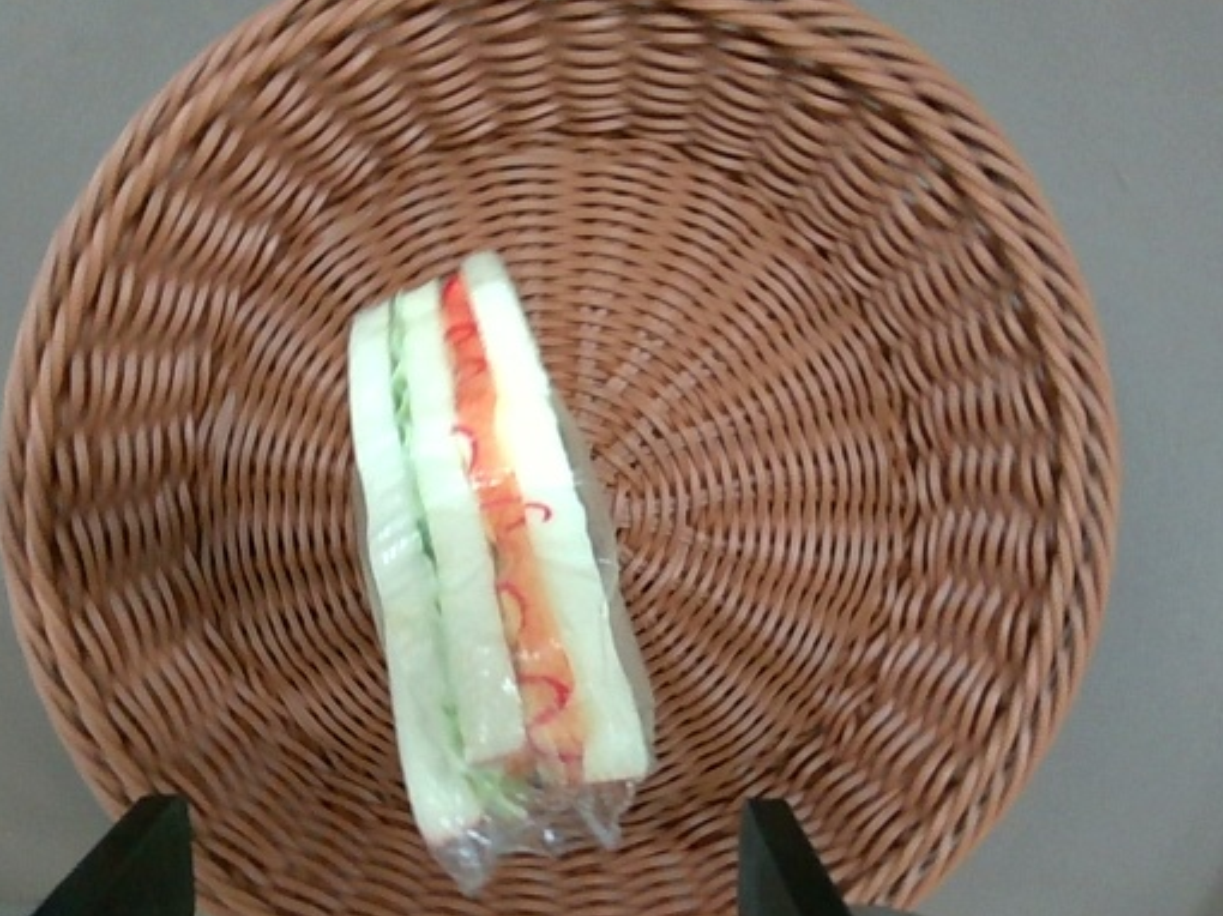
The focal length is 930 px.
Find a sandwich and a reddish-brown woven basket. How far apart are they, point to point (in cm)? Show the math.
Sandwich: at (490, 564), depth ≈ 19.9 cm
Reddish-brown woven basket: at (823, 288), depth ≈ 27.7 cm
Offset across the image ≈ 12.3 cm
Depth offset = 27.7 - 19.9 = 7.8 cm
Straight-line distance = √(offset across the image² + depth offset²) = √(12.3² + 7.8²) = 14.6 cm
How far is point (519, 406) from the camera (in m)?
0.217
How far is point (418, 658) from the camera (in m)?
0.191
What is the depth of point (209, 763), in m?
0.272
